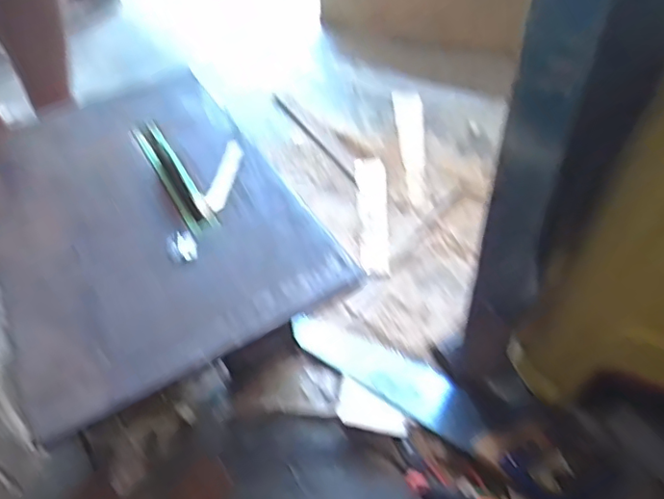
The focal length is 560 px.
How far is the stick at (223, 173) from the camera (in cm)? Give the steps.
Edges: (239, 143), (210, 209)
Real size ≈ 8.9 cm
Size in the image = √((239 - 210)² + (209 - 143)²) = 72 px
Distance = focal length × real size / size in the image = 560 × 8.9 / 72 = 69.2 cm
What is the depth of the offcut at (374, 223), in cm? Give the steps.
Edges: (369, 157), (376, 276)
Real size ≈ 20.3 cm
Size in the image = √((376 - 369)² + (276 - 157)²) = 119 px
Distance = focal length × real size / size in the image = 560 × 20.3 / 119 = 95.5 cm
